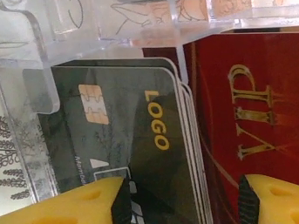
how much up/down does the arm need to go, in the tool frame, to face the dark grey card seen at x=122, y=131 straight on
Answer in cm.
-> 1.9 centimetres up
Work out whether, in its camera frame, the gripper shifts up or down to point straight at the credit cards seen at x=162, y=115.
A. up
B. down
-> A
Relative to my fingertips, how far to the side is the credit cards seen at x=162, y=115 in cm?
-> 0.5 centimetres left
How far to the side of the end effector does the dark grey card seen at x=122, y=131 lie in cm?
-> 1.6 centimetres left
